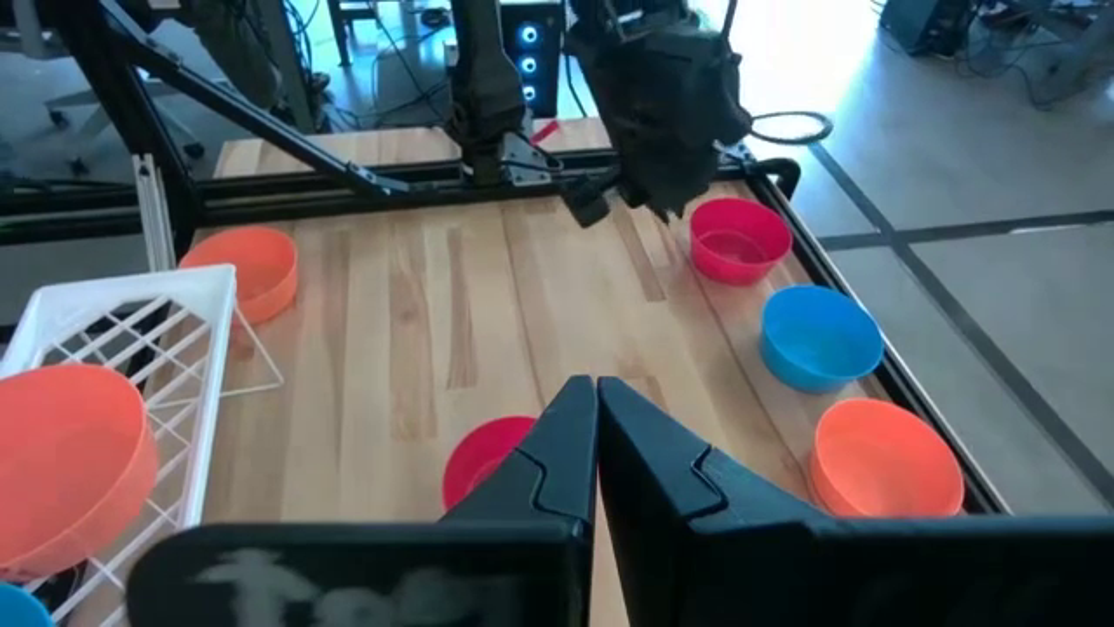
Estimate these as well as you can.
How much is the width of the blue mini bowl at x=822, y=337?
roughly 11.9 centimetres

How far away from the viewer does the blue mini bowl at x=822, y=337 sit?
roughly 60.3 centimetres

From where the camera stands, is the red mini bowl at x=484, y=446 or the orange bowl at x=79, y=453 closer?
the orange bowl

